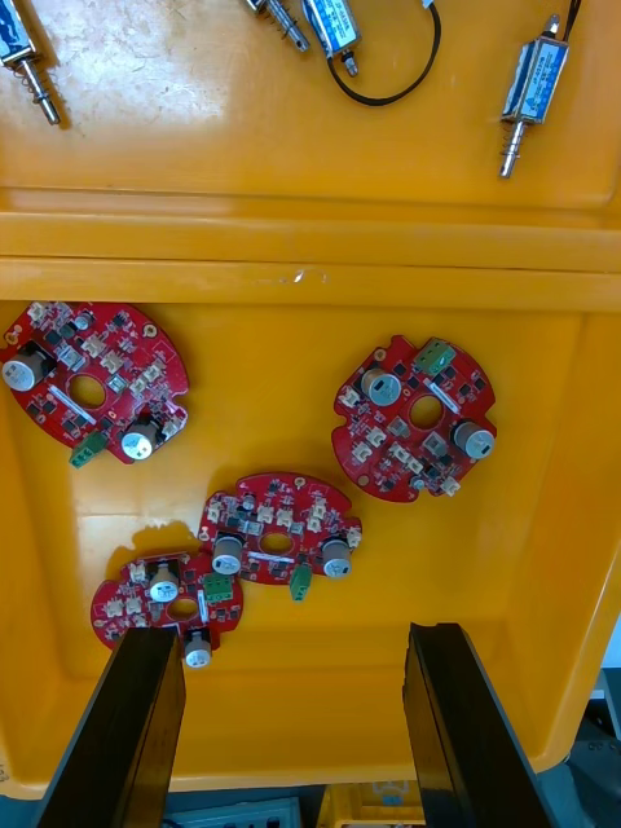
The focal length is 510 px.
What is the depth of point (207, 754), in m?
0.308
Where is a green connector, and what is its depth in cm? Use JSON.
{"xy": [91, 444], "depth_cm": 26.0}
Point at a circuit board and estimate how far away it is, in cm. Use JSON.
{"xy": [382, 444], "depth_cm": 26.9}
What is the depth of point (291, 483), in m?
0.275
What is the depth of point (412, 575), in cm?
32.6
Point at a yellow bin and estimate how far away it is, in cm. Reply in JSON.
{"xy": [272, 230], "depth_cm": 17.6}
